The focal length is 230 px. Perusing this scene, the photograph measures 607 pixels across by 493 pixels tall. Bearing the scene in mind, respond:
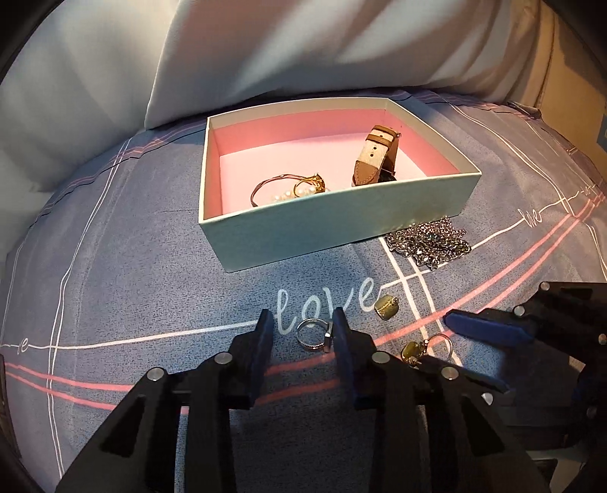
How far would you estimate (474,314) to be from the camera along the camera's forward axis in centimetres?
10.9

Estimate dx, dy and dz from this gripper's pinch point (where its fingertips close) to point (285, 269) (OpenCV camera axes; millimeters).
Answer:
(-10, -26, 12)

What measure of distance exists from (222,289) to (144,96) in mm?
384

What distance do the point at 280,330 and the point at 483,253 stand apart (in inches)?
6.28

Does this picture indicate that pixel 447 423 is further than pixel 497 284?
No

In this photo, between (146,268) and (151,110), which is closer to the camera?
(146,268)

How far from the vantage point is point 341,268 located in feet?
0.468

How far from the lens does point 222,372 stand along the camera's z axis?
0.070 meters

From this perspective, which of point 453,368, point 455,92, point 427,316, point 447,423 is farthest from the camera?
point 455,92

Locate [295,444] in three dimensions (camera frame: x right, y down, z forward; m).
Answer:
(-0.004, 0.089, 0.083)

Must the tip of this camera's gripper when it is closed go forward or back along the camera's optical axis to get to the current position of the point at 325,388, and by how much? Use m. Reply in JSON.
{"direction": "back", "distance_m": 0.030}

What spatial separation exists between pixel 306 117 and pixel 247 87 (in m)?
0.119

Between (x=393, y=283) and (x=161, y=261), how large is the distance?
16.3 cm

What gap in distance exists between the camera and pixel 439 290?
0.434ft

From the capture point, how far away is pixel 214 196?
14.9 centimetres

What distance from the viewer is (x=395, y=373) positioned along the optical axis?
0.220 feet

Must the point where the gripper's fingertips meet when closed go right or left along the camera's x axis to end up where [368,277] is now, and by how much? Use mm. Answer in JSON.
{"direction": "right", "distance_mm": 40}

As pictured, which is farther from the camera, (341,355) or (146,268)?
(146,268)

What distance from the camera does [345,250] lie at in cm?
15.2

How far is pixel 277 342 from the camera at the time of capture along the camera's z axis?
11.5 centimetres

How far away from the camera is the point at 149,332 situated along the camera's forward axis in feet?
0.383

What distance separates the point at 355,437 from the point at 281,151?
0.242 m

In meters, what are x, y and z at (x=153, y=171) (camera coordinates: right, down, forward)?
(-0.185, -0.104, 0.231)

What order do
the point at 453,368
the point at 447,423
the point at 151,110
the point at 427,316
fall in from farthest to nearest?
the point at 151,110
the point at 427,316
the point at 453,368
the point at 447,423

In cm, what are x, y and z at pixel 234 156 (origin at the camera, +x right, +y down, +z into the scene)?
(-7.2, -10.2, 21.9)

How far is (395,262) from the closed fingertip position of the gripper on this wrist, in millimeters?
71

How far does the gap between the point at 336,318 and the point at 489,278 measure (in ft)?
0.401
